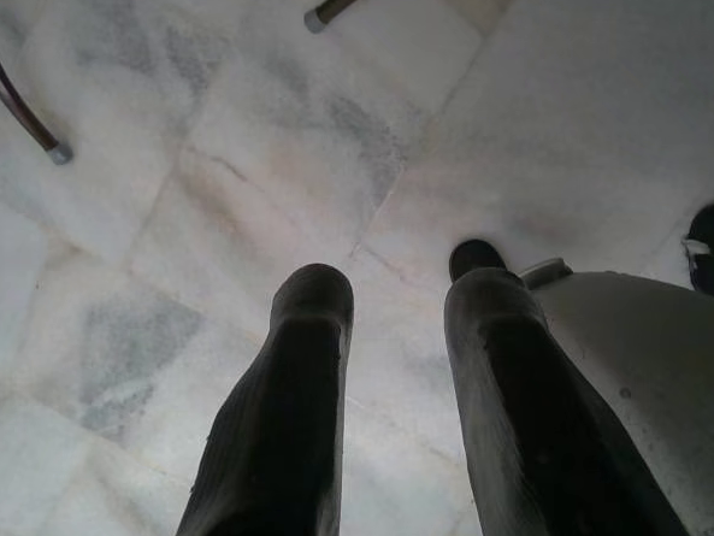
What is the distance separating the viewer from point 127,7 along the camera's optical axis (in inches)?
25.66

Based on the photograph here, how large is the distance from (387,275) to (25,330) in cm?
52.6

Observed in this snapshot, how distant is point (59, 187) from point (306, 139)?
356 mm

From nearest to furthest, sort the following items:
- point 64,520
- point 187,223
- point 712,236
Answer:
1. point 712,236
2. point 187,223
3. point 64,520

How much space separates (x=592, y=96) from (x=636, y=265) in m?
0.207

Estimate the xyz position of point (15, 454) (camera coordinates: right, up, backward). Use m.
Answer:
(-0.509, -0.278, -0.737)

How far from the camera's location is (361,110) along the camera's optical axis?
616 mm

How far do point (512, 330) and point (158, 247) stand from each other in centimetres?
66.1

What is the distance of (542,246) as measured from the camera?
59.3 cm

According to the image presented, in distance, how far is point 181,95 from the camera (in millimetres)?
651

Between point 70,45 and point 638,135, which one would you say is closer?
point 638,135

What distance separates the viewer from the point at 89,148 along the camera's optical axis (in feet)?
2.194

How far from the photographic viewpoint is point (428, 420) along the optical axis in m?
0.644

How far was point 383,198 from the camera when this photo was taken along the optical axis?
0.615 metres

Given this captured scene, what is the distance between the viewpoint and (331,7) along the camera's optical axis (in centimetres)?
57.7

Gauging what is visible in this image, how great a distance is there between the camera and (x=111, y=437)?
2.333 ft

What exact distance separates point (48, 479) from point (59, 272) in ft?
1.031

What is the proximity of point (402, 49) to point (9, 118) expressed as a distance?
1.775 ft

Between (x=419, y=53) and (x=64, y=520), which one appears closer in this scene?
(x=419, y=53)

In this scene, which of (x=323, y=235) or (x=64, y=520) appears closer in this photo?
(x=323, y=235)

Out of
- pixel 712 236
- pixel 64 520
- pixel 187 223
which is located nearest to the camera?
pixel 712 236

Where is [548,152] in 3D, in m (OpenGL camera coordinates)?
(0.228, 0.138, -0.581)

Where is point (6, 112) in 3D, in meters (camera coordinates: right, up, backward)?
(-0.478, 0.212, -0.676)
